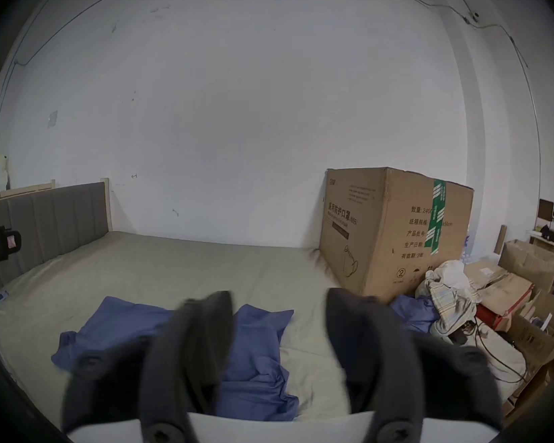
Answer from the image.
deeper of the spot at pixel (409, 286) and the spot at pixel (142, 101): the spot at pixel (142, 101)
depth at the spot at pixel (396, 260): 0.570 m
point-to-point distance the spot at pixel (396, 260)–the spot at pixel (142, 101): 1.658 m
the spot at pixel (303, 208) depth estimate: 1.150 m
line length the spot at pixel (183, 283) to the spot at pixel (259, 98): 1.042 m
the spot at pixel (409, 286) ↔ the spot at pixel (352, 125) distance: 0.958 m
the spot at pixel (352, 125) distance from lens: 1.030 m
